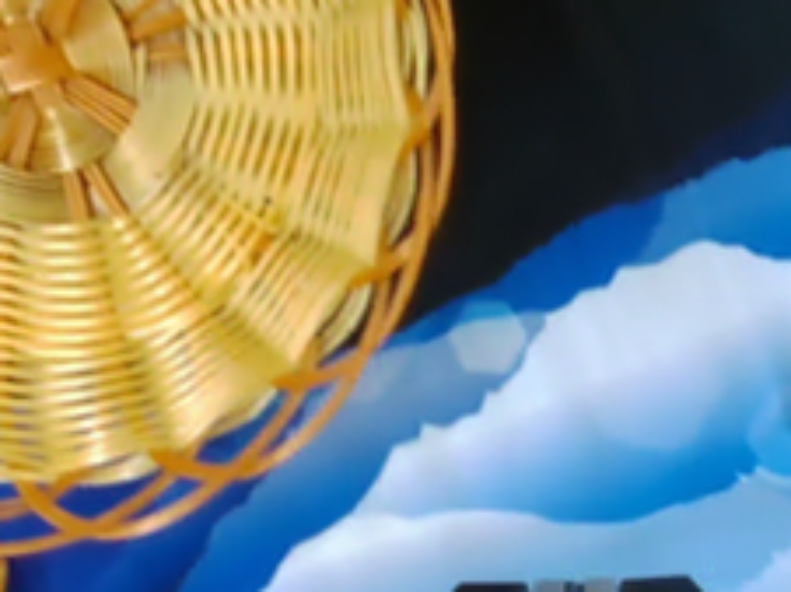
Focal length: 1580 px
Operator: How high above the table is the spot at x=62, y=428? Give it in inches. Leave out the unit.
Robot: 0.9
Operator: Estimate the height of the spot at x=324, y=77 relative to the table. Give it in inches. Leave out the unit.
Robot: 0.6
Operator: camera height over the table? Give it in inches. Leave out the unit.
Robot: 15.2
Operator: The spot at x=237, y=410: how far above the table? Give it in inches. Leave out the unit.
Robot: 1.3
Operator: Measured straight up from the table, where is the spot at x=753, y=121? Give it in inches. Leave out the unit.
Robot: 0.0
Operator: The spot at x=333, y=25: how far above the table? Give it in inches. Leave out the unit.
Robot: 0.7
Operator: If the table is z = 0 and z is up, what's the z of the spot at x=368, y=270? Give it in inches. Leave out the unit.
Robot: 1.5
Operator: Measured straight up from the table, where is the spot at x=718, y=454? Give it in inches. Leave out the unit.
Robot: 0.0
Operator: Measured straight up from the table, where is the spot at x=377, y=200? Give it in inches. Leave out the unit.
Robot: 1.4
